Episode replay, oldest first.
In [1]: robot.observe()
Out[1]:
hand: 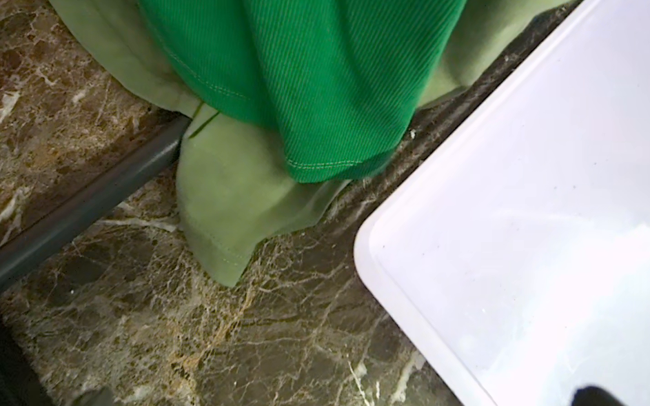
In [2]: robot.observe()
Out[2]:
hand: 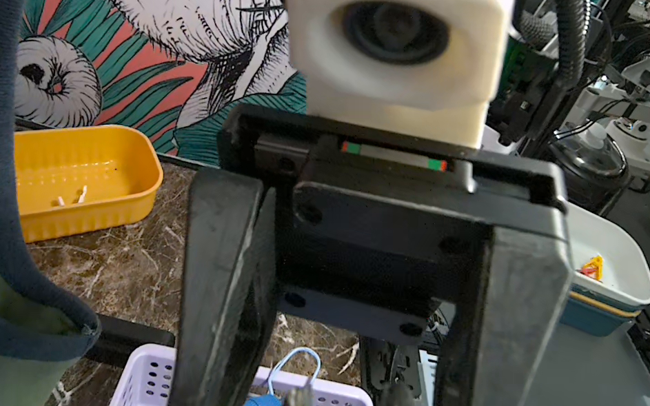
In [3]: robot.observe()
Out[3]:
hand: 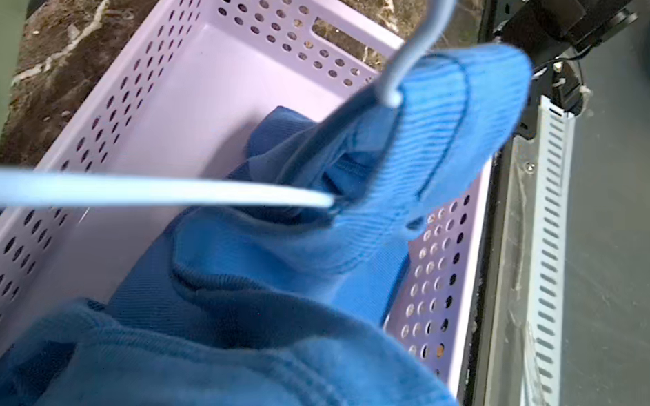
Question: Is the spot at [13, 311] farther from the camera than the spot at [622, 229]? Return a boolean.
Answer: False

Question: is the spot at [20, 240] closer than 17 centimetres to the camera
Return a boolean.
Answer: False

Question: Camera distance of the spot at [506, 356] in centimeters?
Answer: 39.7

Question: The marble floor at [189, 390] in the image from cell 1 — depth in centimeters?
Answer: 27.4

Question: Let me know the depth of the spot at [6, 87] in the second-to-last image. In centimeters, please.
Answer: 18.7

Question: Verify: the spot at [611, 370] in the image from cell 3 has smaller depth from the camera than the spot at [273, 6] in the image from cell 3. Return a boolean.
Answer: False

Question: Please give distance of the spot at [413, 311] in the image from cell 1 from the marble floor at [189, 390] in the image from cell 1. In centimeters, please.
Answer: 14.3

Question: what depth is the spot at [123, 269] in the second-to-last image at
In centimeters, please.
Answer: 66.0

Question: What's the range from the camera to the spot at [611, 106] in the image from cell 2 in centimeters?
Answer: 80.7

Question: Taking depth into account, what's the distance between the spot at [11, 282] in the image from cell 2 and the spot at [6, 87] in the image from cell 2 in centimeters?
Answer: 10.7

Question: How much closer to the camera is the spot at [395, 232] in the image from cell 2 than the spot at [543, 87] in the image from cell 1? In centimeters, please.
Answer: 18.4

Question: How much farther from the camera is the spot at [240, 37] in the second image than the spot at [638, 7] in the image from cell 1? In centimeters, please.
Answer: 43.6

